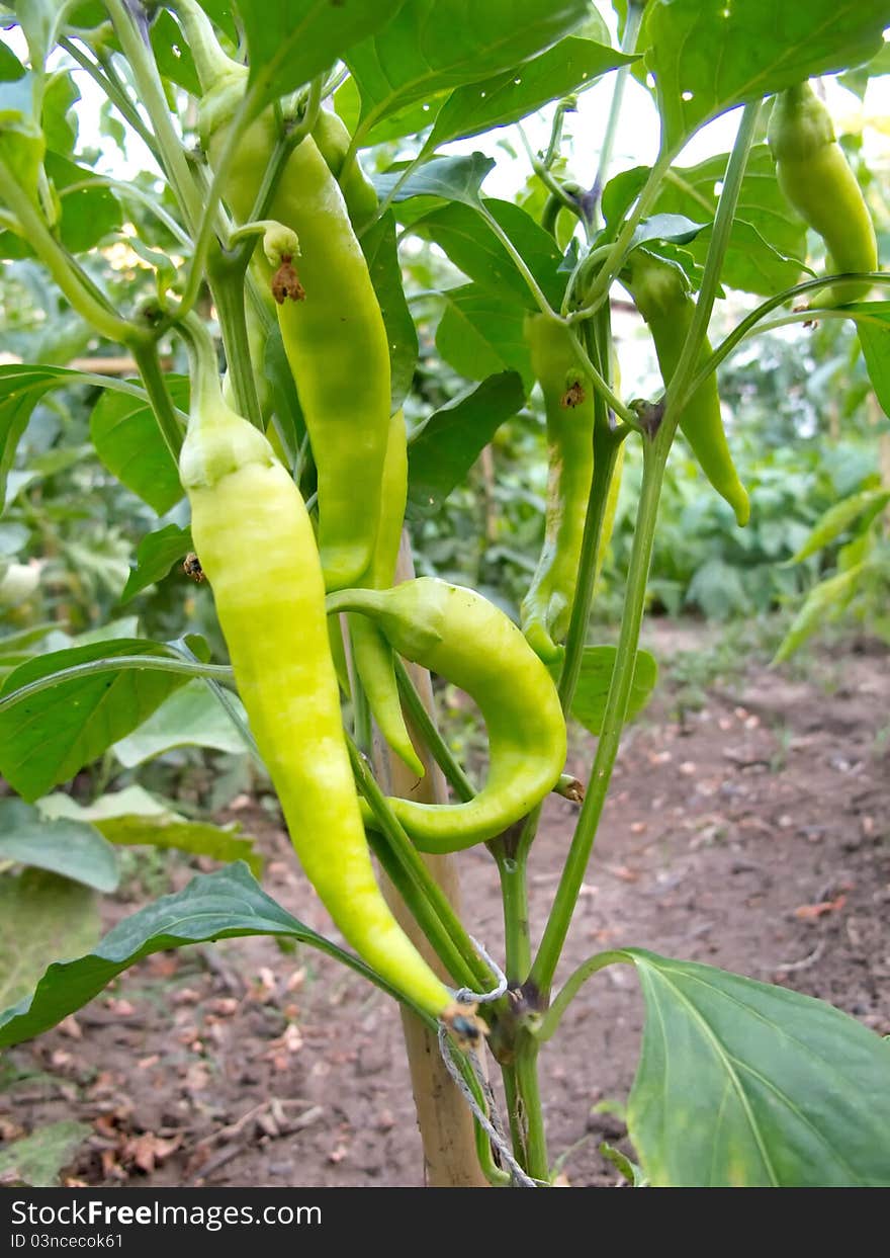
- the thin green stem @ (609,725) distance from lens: 0.45 m
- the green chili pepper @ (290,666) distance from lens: 0.36 m
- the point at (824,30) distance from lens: 0.39 m
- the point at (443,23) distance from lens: 0.38 m
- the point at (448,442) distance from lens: 0.51 m
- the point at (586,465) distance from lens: 0.49 m
